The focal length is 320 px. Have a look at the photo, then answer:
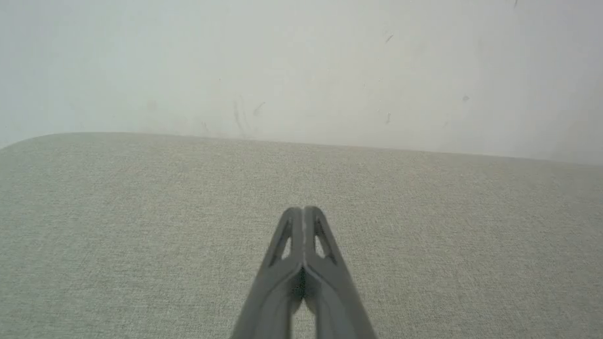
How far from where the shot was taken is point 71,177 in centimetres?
33.5

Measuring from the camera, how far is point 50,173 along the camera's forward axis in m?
0.344

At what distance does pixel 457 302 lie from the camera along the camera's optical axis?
20.9 cm

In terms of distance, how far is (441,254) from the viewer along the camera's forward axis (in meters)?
0.247

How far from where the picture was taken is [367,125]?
1.923 ft

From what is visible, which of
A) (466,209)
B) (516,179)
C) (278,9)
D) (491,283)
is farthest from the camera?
(278,9)

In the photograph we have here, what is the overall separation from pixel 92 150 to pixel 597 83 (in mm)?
788

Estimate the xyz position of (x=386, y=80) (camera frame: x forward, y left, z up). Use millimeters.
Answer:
(544, -143, 150)

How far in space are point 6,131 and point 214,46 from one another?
45.1 cm

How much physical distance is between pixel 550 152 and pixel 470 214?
0.448 m

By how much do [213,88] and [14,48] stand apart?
1.081ft

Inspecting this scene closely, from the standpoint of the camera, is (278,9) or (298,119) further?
(298,119)

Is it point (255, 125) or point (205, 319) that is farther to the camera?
point (255, 125)

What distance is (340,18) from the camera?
1.641 ft

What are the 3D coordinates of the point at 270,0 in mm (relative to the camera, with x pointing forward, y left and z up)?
(492, 46, 251)

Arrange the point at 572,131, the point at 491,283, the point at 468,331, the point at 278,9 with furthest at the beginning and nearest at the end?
the point at 572,131, the point at 278,9, the point at 491,283, the point at 468,331

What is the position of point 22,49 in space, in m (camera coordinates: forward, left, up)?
(0.543, 0.460, 0.199)

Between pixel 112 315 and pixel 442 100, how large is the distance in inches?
21.88

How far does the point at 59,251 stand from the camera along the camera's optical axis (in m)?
0.238

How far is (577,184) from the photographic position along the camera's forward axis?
0.376 meters

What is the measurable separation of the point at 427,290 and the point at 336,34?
16.54 inches

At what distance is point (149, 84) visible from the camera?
56.5 centimetres

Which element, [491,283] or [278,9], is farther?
[278,9]
